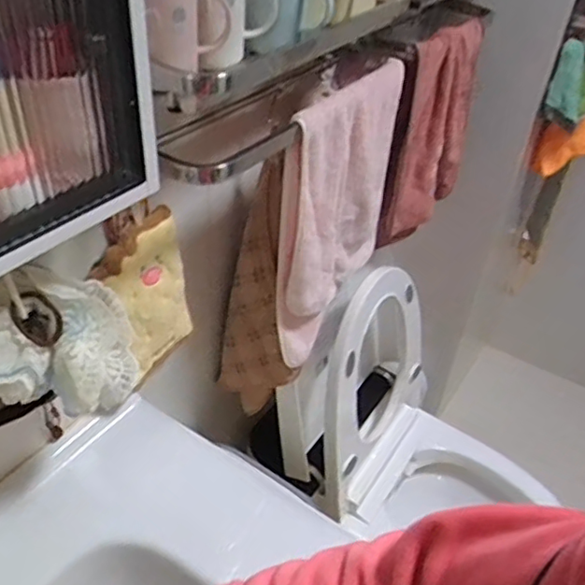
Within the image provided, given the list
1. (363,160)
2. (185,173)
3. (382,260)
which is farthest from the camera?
(382,260)

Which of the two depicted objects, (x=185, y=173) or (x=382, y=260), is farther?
(x=382, y=260)

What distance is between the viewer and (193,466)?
32.01 inches

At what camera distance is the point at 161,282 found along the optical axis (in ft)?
2.521

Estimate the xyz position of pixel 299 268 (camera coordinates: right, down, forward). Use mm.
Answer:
(10, -33, 841)

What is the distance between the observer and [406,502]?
131.9cm

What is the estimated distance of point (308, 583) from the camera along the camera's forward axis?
1.339 feet

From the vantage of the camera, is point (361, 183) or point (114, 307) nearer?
point (114, 307)

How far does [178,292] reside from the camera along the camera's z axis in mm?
810

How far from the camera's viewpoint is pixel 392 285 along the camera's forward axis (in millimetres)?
1148

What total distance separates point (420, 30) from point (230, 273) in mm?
606

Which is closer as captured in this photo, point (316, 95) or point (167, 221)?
point (167, 221)

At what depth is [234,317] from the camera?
99.6cm

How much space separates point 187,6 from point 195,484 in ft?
1.886

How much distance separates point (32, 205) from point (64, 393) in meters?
0.223

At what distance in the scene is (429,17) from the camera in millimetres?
1096

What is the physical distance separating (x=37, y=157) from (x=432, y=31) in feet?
2.865

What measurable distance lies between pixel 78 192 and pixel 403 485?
1053 mm

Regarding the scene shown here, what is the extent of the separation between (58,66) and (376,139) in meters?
0.534

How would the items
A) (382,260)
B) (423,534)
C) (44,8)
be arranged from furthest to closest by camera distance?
(382,260) → (44,8) → (423,534)

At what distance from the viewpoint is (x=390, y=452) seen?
1.336 m

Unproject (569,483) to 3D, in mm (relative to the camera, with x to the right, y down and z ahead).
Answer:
(837, 577, 1839)

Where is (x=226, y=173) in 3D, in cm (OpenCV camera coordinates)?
(-7.1, -12.8, 65.5)
